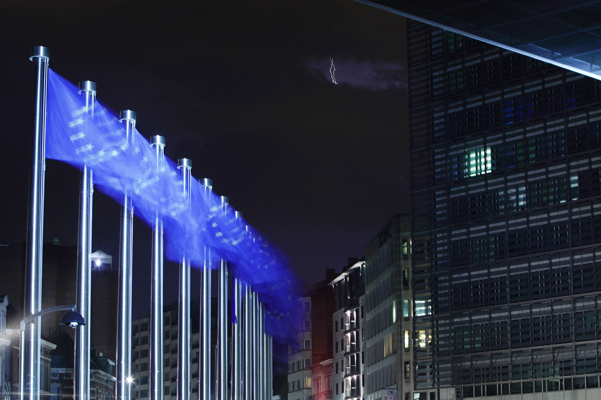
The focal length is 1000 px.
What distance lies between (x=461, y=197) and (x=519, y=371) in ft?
44.3

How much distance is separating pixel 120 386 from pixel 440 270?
132 ft

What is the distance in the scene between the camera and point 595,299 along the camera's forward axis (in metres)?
63.4

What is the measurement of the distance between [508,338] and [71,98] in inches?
1624

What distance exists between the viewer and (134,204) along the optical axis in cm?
5306

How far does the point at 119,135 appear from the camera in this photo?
147 feet

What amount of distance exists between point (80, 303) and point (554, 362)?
39.5 meters

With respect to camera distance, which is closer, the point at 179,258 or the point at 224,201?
the point at 179,258

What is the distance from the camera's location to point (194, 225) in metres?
64.8

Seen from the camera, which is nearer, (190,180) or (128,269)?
(128,269)

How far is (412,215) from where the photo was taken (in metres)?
79.1

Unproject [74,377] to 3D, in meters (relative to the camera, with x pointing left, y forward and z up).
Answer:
(7.78, 34.47, -6.11)

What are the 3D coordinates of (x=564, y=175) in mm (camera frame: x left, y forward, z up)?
(-17555, 66438, 1600)

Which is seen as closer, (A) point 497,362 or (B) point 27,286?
(B) point 27,286

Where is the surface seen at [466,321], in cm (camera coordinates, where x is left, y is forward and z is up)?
(-1216, 7319, -886)

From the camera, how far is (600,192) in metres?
63.9

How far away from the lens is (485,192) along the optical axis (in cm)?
7275

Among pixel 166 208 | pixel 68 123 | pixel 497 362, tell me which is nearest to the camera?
pixel 68 123

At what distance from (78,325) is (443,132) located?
4882 centimetres

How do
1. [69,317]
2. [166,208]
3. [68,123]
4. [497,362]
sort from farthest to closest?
1. [497,362]
2. [166,208]
3. [68,123]
4. [69,317]

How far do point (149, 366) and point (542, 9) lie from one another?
2964 cm

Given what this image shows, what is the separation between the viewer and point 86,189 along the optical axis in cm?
3856

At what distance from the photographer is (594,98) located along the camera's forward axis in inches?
2569
